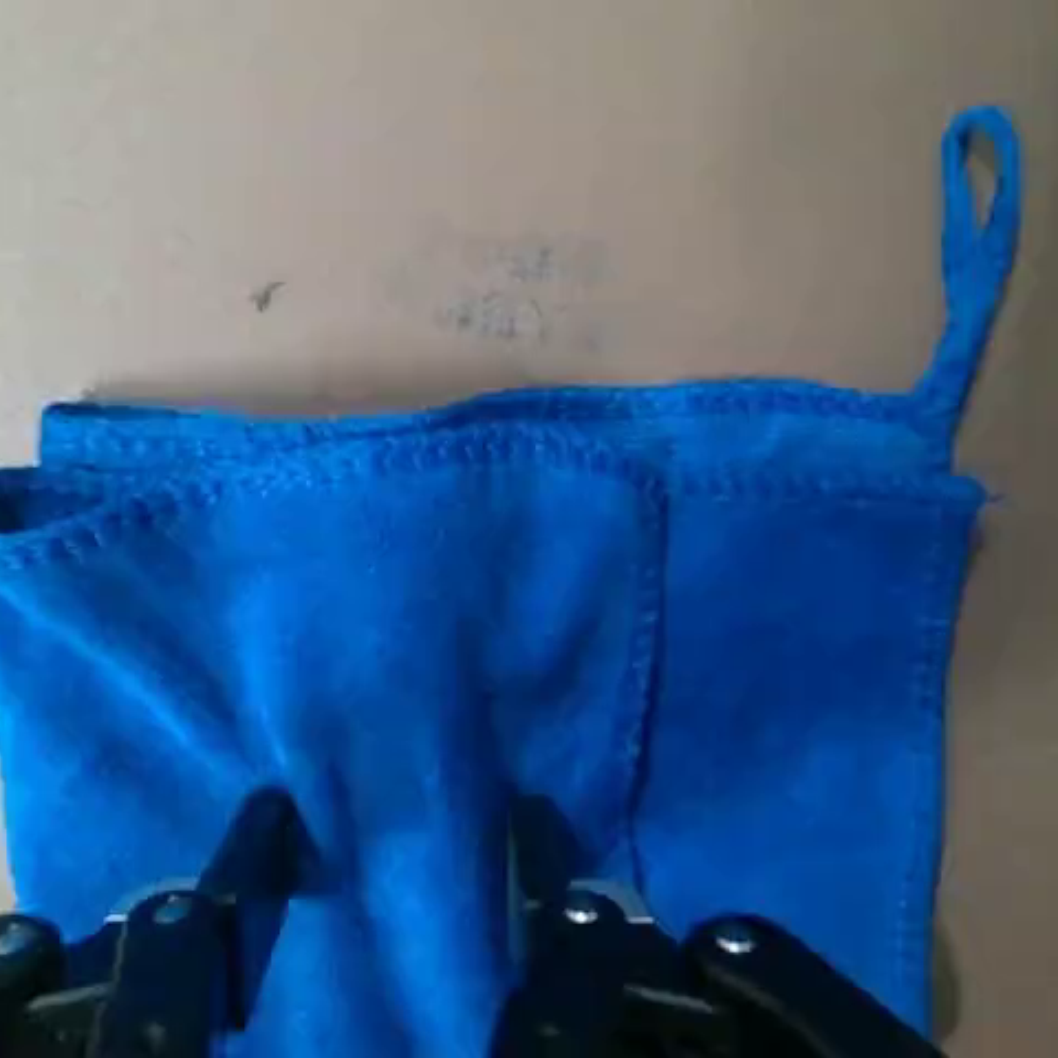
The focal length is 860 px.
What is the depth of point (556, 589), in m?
0.139
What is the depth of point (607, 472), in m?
0.136
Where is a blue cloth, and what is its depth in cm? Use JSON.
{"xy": [655, 611], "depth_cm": 14.3}
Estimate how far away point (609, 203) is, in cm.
13.8
